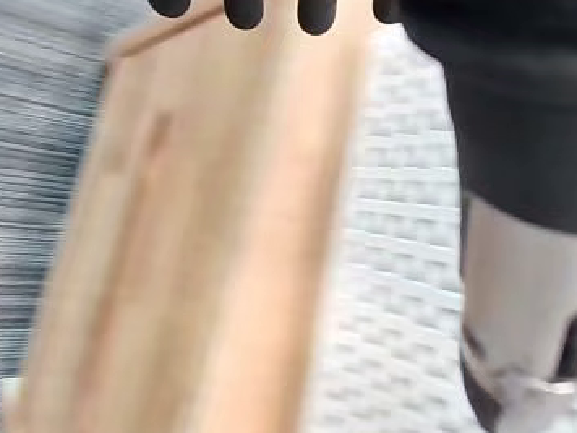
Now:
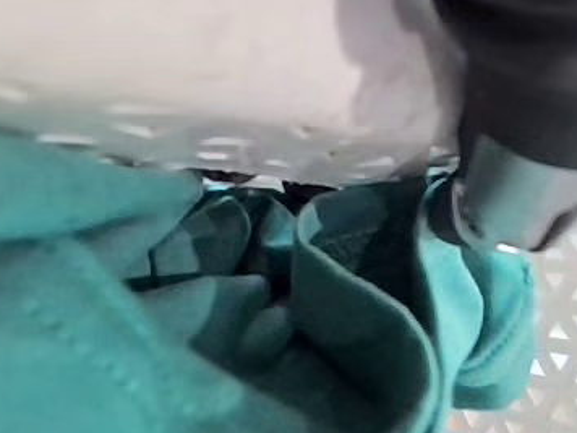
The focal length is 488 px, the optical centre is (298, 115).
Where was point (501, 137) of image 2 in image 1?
on the gripper
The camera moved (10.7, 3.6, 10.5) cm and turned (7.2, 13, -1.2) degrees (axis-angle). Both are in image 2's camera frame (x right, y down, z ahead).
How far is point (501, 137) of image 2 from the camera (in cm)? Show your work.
Match in image 1: it moves with the camera, so can't triangulate
Estimated depth ≈ 7.7 cm
